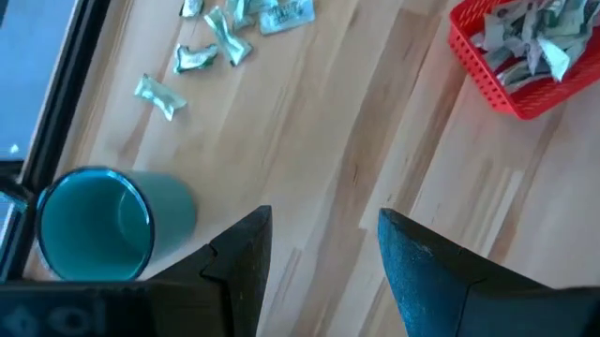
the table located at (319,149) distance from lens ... 32.9 centimetres
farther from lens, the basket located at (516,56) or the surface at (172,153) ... The surface at (172,153)
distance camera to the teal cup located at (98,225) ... 32.0 centimetres
